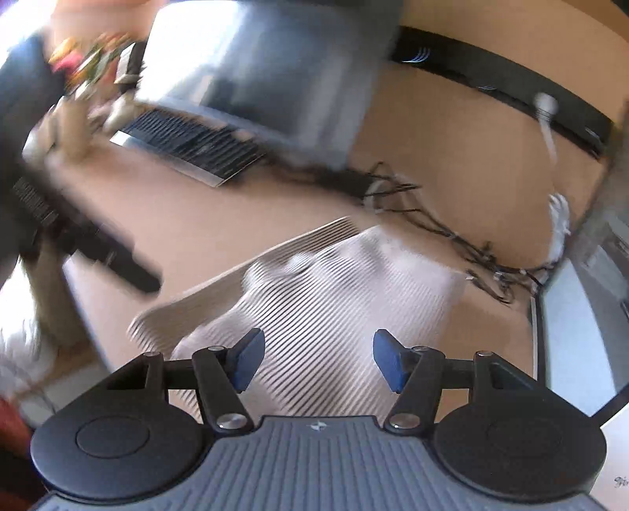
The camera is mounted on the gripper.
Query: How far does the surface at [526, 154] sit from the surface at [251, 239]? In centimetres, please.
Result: 48.2
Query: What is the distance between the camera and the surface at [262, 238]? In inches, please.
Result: 15.2
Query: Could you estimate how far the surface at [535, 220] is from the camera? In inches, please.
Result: 16.7
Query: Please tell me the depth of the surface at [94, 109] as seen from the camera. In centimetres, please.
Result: 63.0
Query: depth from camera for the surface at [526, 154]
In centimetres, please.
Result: 39.2
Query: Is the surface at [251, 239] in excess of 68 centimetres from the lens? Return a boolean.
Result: False
